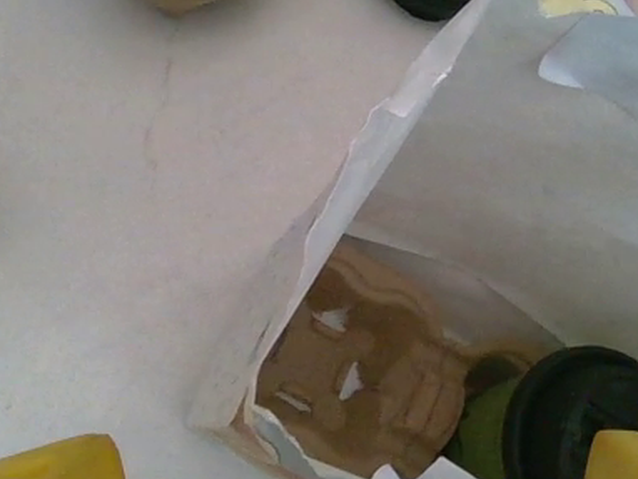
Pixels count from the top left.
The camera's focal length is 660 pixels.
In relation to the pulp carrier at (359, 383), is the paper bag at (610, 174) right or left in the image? right
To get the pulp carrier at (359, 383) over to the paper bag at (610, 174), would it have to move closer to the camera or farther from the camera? closer
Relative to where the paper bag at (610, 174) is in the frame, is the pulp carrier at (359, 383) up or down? down
